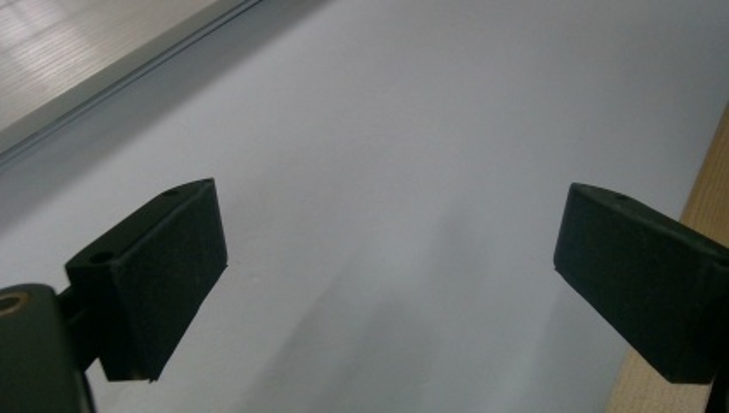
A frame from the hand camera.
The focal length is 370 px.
How far back from the lens is point (x=473, y=396)? A rough figure will do. -> 119 mm.
Can you tell how far point (x=688, y=181) is from the camera? A rough figure will do. -> 162 mm.
Depth-wise, point (x=112, y=47) or point (x=205, y=362): which comes first? -> Point (x=205, y=362).
Tell me if point (x=502, y=298) is beyond 190 mm from the camera. (yes/no) -> No.
